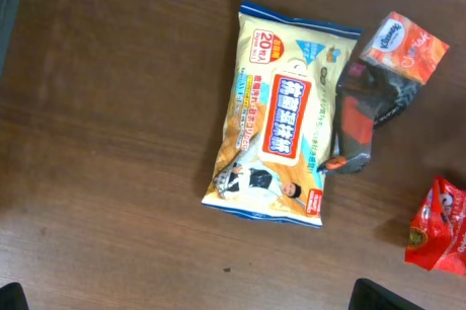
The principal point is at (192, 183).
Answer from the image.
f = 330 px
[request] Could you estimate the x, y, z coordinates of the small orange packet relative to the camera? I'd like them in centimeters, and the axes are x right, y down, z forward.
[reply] [23.3, -14.6, 35.7]
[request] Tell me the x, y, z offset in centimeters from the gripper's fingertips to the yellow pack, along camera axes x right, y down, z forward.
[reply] [8.0, -2.9, 25.5]
